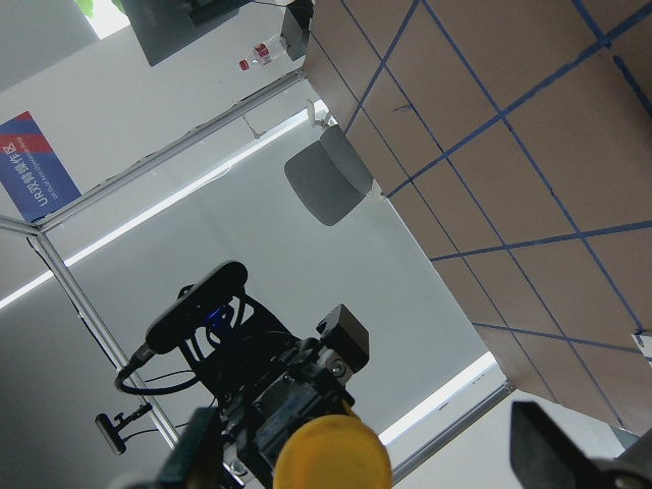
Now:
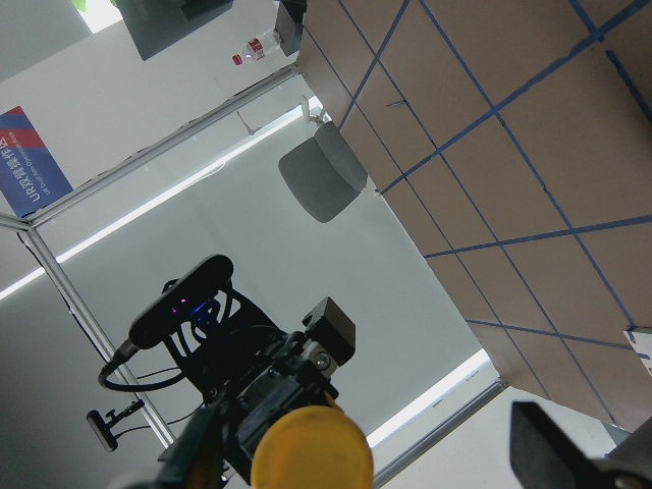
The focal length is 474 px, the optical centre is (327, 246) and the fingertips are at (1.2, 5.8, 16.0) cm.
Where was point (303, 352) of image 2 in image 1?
[318, 360]
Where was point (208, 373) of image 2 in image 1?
[223, 378]
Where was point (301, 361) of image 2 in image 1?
[317, 368]
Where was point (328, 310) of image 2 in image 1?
[343, 318]
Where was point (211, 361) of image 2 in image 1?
[226, 366]
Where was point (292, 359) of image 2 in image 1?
[308, 366]
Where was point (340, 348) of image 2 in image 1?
[355, 356]
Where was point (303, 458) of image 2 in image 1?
[324, 466]
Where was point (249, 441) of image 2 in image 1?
[268, 448]
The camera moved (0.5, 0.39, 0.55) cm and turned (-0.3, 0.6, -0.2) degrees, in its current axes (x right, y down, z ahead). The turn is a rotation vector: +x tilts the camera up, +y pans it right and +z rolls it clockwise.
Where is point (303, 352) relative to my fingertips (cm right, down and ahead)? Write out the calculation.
In image 1: (318, 360)
Lens distortion: small
Corrected for the turn = (318, 360) rotated by (0.3, -0.6, 0.2) degrees = (313, 357)
Shift in x = 313 - 303 = 10 px
Pixels from centre = 313 - 327 = -14 px
Depth = (focal length * move right - pixels from centre * move ahead) / shift = (474 * 0.5 - (-14) * 0.55) / 10 = (237 - (-7.7)) / 10 = 244.7 / 10 = 24.5 cm
Right of the camera = (x - centre x) * depth / focal length = (303 - 327) * 24.5 / 474 = -1.2 cm
Down from the camera = (y - centre y) * depth / focal length = (352 - 246) * 24.5 / 474 = 5.5 cm
Offset = (right, down, depth) - fingertips = (-1.2, 5.5, 24.5) - (1.2, 5.8, 16.0) = (-2.4, -0.3, 8.5) cm
Is that point where the fingertips would close? no
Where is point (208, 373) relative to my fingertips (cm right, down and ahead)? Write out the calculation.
In image 1: (223, 378)
Lens distortion: small
Corrected for the turn = (223, 378) rotated by (0.3, -0.6, 0.2) degrees = (217, 375)
Shift in x = 217 - 208 = 9 px, too small to triangulate
Depth by eye: about 31.3 cm
Right of the camera = (x - centre x) * depth / focal length = (208 - 327) * 31.3 / 474 = -7.9 cm
Down from the camera = (y - centre y) * depth / focal length = (373 - 246) * 31.3 / 474 = 8.4 cm
Offset = (right, down, depth) - fingertips = (-7.9, 8.4, 31.3) - (1.2, 5.8, 16.0) = (-9.1, 2.6, 15.3) cm
Is that point where the fingertips would close? no
